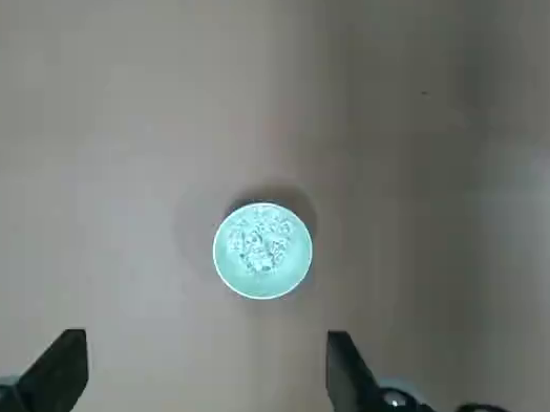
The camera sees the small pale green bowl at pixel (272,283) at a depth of 585 millimetres.
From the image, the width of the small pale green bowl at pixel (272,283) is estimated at 137 millimetres.
